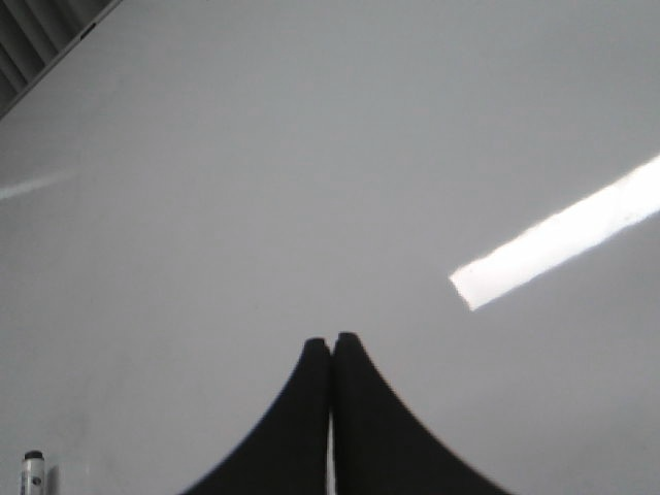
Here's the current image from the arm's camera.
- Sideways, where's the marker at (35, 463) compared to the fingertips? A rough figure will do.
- left: 22 cm
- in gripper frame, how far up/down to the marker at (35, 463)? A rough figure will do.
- down: 22 cm
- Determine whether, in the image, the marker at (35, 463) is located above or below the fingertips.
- below
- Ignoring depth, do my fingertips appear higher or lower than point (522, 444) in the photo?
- higher
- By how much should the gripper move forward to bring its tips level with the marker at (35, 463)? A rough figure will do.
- 20 cm
